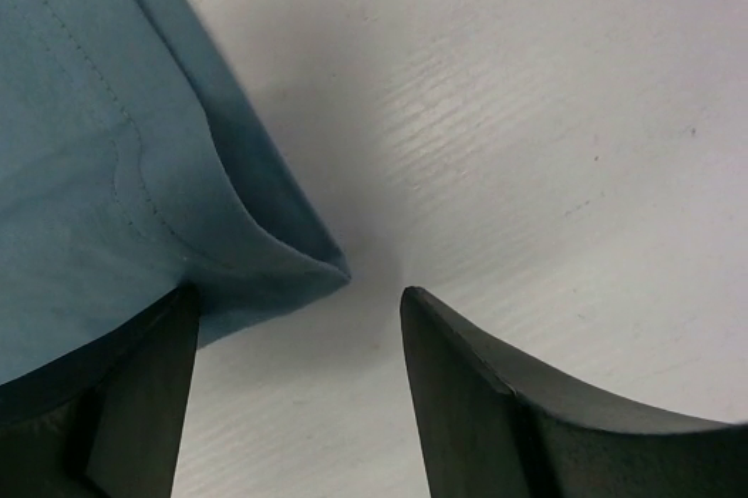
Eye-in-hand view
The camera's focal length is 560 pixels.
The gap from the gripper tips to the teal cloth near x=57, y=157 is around 70 mm.
